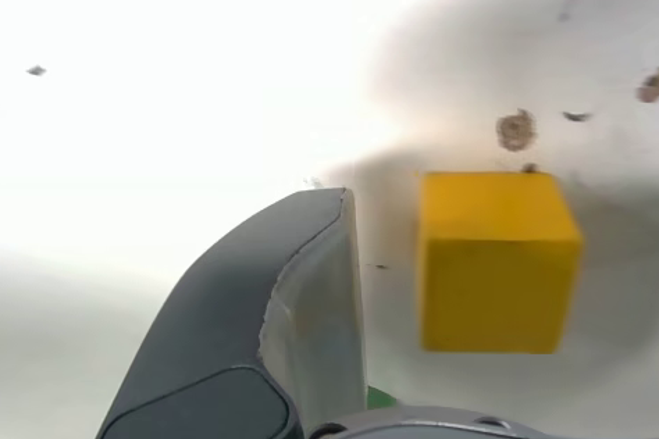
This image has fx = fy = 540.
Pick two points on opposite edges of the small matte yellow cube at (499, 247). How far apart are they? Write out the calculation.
Physical size ≈ 5.4 cm
Opposite edges: (499, 172), (499, 352)
Size in the image = 352 - 172 = 180 px
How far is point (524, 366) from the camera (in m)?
0.213
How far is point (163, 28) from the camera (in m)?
0.154
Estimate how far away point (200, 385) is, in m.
0.074
